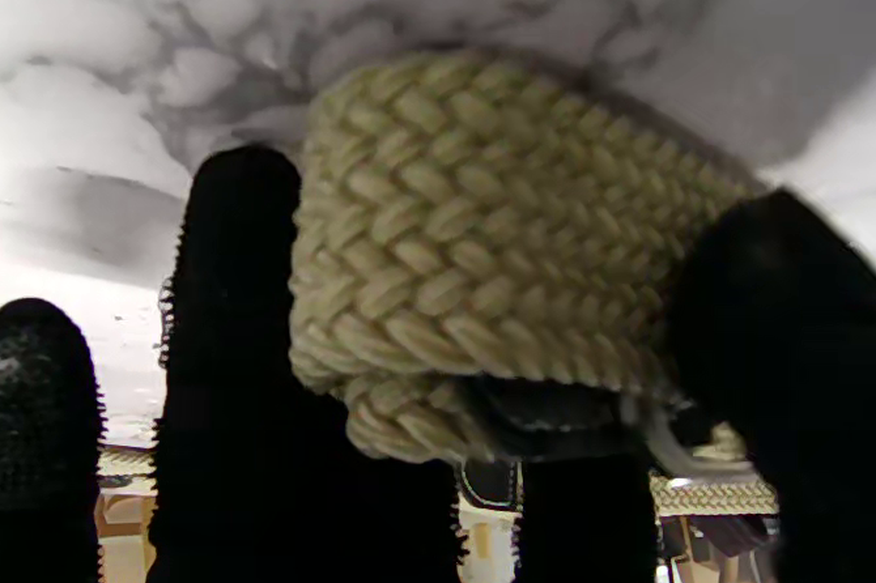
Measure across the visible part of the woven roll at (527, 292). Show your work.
Actual span ≈ 4.3 cm
Edges: (302, 199), (663, 348)
Span in pixels = √((663 − 302)² + (348 − 199)²) = 391 px
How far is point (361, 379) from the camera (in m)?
0.074
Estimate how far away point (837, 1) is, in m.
0.071
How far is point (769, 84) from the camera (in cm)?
8.3
